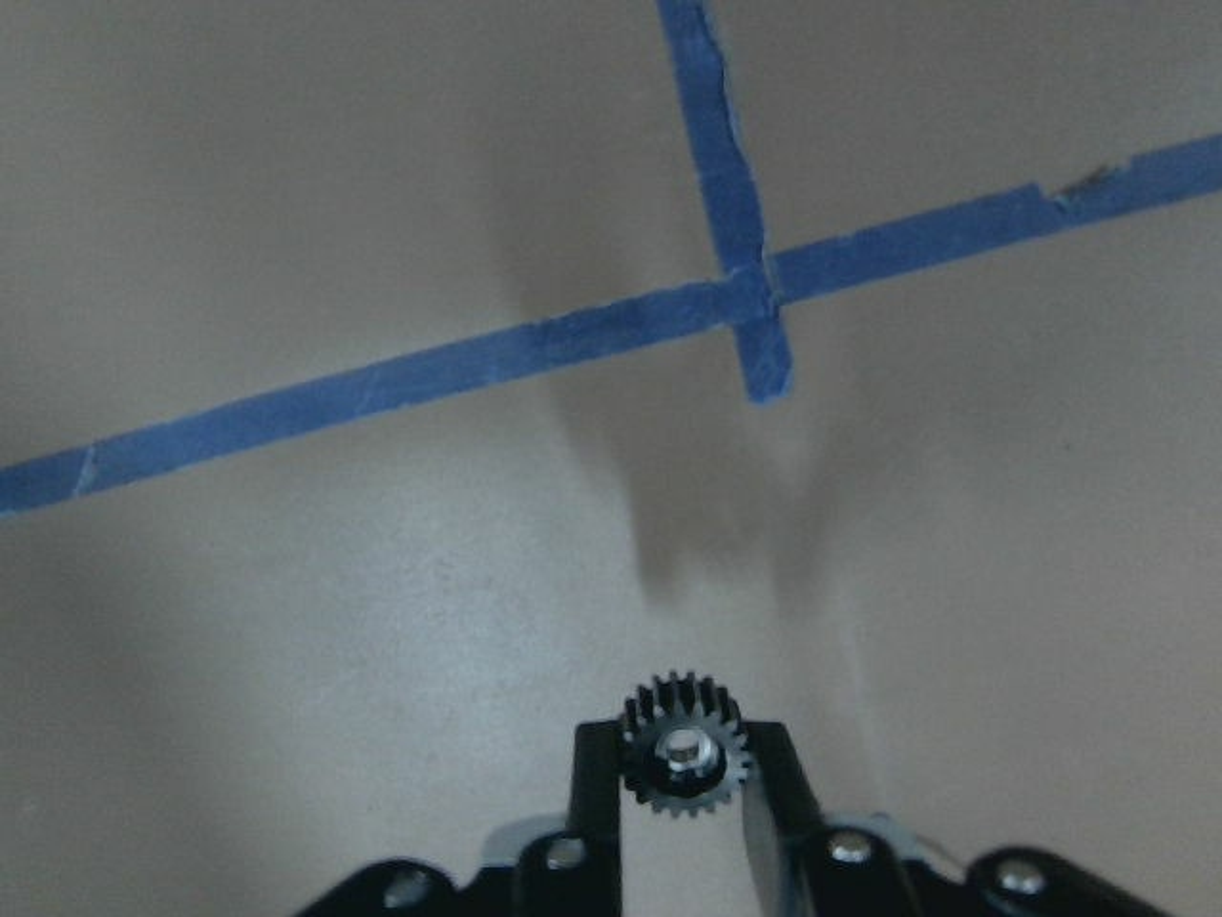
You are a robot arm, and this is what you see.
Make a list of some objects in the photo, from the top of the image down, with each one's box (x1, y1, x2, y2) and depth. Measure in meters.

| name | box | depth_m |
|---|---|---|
| blue tape | [657, 0, 792, 403] | 0.161 |
| blue tape | [775, 136, 1222, 306] | 0.159 |
| blue tape | [0, 277, 760, 516] | 0.171 |

